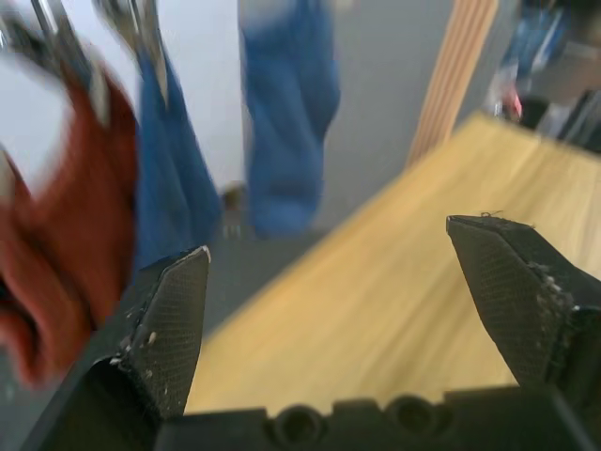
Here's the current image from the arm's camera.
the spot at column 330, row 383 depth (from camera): 25.7 cm.
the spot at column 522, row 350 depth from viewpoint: 7.5 cm.
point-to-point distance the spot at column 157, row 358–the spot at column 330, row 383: 21.1 cm.
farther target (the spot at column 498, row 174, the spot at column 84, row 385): The spot at column 498, row 174.
